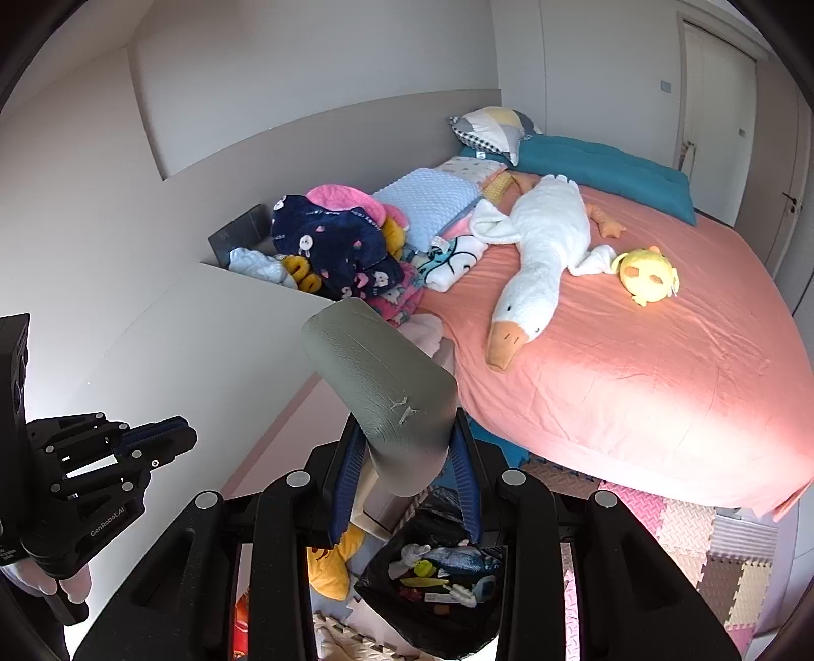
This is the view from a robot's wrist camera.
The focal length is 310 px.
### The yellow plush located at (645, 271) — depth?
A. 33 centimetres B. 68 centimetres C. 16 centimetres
B

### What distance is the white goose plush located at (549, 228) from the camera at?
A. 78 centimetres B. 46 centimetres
A

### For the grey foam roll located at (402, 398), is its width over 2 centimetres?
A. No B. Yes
B

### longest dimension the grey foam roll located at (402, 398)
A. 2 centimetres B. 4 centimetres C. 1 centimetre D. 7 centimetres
D

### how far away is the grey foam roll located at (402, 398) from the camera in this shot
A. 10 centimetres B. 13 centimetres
A

